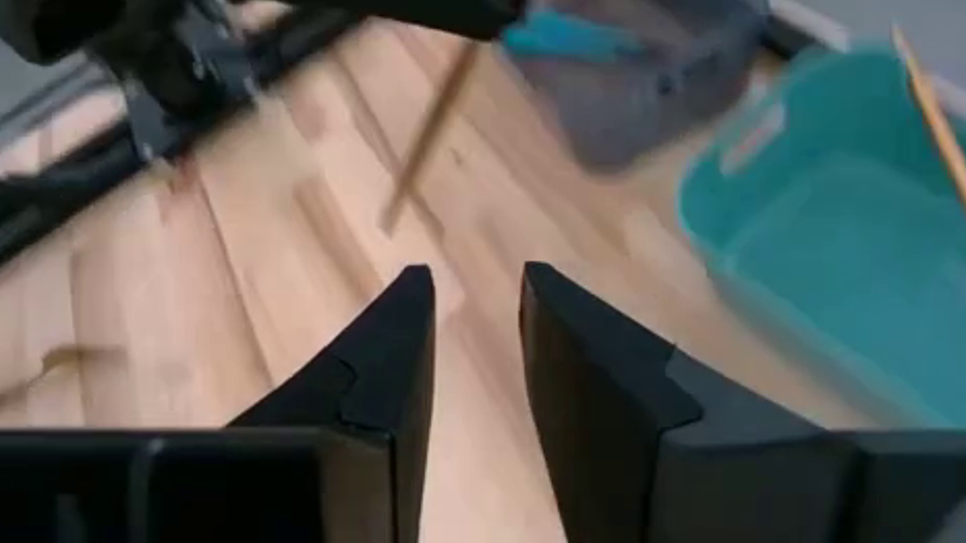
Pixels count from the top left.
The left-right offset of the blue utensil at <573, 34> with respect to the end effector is 10.3 cm to the right.
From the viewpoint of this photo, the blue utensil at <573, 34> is 50.8 cm away.
